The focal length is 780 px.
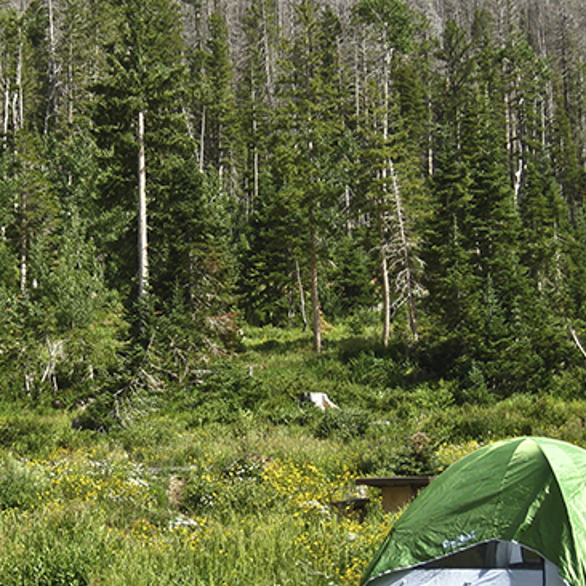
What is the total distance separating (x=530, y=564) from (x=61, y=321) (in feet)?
90.6

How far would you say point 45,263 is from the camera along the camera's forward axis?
3742 centimetres

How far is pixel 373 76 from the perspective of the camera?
197 feet

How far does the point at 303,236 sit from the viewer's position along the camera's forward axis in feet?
131

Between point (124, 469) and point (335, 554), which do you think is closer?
point (335, 554)

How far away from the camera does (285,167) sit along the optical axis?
4018cm

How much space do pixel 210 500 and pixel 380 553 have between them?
6.95 meters

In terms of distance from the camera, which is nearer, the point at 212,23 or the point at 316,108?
the point at 316,108

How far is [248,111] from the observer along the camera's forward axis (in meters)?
71.2

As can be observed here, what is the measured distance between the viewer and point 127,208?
118 ft

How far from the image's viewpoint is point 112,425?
26054 millimetres

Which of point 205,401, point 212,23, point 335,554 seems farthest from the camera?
point 212,23

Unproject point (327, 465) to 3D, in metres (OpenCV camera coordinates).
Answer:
(0.81, 4.00, 18.25)

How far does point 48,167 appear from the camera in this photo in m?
49.4

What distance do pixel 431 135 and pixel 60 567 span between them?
64.1 m

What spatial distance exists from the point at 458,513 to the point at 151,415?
21396mm

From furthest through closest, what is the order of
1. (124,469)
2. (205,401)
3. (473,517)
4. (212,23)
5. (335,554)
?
(212,23), (205,401), (124,469), (335,554), (473,517)

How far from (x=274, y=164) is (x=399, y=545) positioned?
3585 cm

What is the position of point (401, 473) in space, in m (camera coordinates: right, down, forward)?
(2.30, 3.82, 16.61)

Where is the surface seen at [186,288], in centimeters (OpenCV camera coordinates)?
(-452, -18, 3335)

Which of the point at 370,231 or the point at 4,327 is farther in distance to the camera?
the point at 370,231

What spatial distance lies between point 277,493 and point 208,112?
58.3 meters

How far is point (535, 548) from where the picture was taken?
732cm
